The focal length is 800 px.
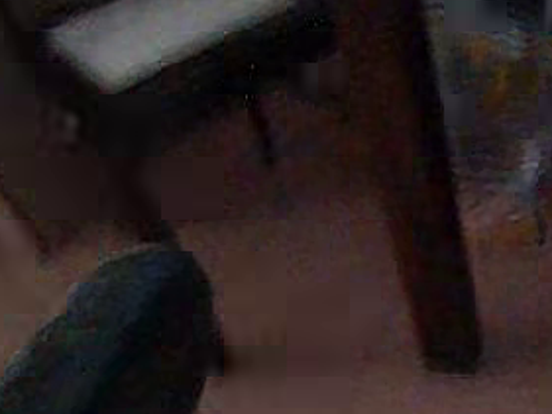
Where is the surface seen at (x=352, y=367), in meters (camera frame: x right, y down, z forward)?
(0.101, 0.214, 1.046)

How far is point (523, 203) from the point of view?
1.09 meters

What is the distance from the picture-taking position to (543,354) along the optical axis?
967mm

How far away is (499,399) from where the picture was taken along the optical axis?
37.01 inches

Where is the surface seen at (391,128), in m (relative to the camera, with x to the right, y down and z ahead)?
(0.110, -0.074, 0.753)

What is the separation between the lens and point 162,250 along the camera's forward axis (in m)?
0.10

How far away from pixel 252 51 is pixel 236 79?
36 mm

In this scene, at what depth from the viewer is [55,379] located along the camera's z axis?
0.240 ft

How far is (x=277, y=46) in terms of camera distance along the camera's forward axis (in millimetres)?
937

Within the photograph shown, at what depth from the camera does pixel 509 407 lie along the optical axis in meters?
0.93

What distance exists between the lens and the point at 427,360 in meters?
0.98

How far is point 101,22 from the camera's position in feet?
3.54

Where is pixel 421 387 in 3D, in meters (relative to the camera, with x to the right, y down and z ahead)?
(0.184, 0.231, 0.991)
